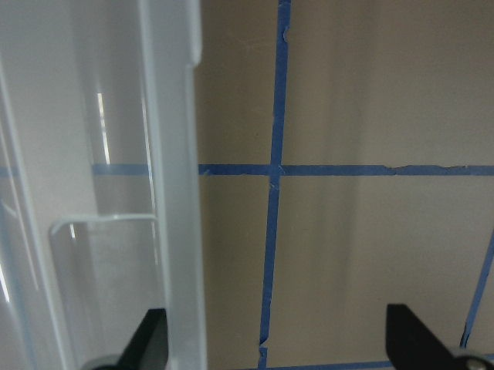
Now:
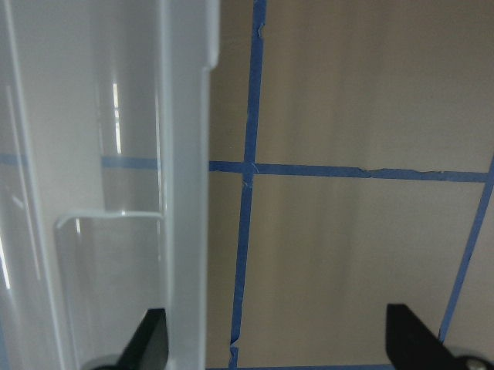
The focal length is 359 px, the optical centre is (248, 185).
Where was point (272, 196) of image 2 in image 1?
[299, 197]
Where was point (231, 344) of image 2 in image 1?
[261, 344]
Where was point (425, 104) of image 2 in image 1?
[448, 100]
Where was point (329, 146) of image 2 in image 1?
[354, 145]
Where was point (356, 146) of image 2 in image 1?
[381, 144]
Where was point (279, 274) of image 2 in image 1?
[306, 274]
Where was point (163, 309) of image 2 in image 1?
on the gripper
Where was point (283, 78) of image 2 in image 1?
[308, 80]
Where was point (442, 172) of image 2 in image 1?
[466, 166]
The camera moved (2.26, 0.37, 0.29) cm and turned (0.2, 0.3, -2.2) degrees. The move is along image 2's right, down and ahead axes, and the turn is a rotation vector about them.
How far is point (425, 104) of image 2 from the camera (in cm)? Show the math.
Match in image 1: (448, 100)
Lens distortion: small
Without the rotation = (448, 100) rotated by (-0.2, -0.3, 2.2) degrees = (448, 109)
Parallax in x = 448 - 425 = 23 px
Pixels from centre = 448 - 248 = 200 px
Depth = (focal length × move right - pixels from centre × move ahead) / parallax = (359 × 2.26 - 200 × 0.29) / 23 = (811.34 - 58) / 23 = 753.34 / 23 = 32.8 cm
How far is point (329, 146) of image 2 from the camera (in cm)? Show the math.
Match in image 1: (354, 145)
Lens distortion: small
Without the rotation = (354, 145) rotated by (-0.2, -0.3, 2.2) degrees = (353, 150)
Parallax in x = 353 - 329 = 24 px
Pixels from centre = 353 - 248 = 105 px
Depth = (focal length × move right - pixels from centre × move ahead) / parallax = (359 × 2.26 - 105 × 0.29) / 24 = (811.34 - 30.45) / 24 = 780.89 / 24 = 32.5 cm
